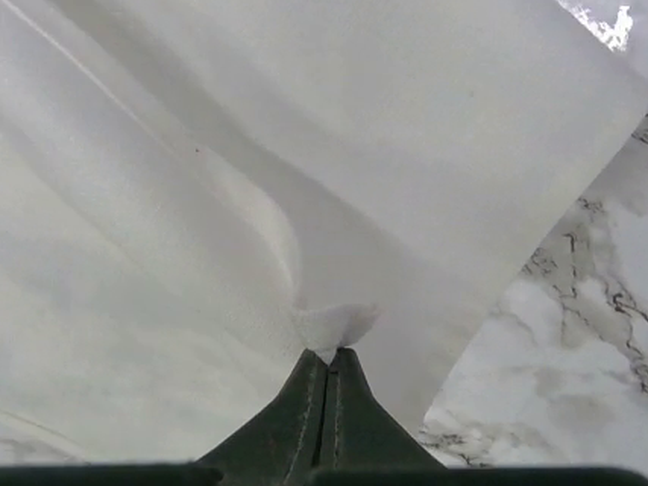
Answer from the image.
**which is nearer, the spot at (x=196, y=365) or the spot at (x=641, y=302)**
the spot at (x=641, y=302)

**which is nearer, the spot at (x=330, y=368) or the spot at (x=172, y=173)**
the spot at (x=330, y=368)

**which is nearer, the spot at (x=313, y=178) or the spot at (x=62, y=426)**
the spot at (x=313, y=178)

**Where along the depth axis is the spot at (x=249, y=249), counting from the camera?**
23.4 cm

**How far is the spot at (x=641, y=302) away from the spot at (x=313, y=178)?**
13.6 cm

**Straight-line distance, the spot at (x=196, y=365) to the spot at (x=62, y=426)?**
8.6 cm

